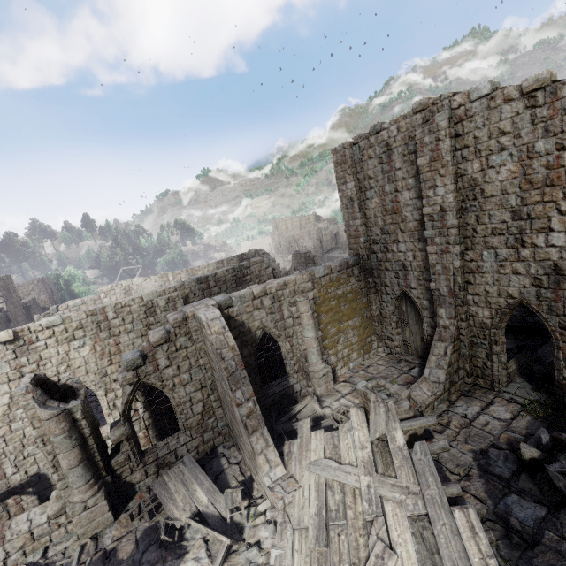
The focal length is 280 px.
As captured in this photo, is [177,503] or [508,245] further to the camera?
[508,245]

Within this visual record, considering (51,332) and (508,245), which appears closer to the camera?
(508,245)

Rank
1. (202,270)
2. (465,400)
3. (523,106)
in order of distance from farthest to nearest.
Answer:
(202,270) → (465,400) → (523,106)

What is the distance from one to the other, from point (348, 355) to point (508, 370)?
23.5ft

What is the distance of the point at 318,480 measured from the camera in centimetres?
823

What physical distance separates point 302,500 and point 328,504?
2.49 feet

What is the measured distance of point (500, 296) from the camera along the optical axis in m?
10.8

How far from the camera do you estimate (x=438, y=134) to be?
35.1ft

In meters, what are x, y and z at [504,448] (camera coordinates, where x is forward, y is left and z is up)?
(9.25, -7.24, -5.42)

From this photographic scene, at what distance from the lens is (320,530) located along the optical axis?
716 cm

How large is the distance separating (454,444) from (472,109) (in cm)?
1168

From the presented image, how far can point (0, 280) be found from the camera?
23.1 metres

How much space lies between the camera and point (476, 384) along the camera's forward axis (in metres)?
12.5

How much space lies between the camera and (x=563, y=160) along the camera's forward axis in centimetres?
838

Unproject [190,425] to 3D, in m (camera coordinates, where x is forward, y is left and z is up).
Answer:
(11.55, 3.77, -5.83)

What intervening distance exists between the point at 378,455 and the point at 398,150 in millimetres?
11978

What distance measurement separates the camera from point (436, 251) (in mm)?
12031

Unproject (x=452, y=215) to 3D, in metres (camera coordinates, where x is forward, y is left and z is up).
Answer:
(11.08, -6.63, 2.65)

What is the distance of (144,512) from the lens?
362 inches

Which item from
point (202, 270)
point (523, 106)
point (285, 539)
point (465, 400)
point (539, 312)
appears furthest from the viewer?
point (202, 270)

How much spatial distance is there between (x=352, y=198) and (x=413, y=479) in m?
12.5

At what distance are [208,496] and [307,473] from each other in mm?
3550

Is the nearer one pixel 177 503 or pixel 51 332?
pixel 177 503
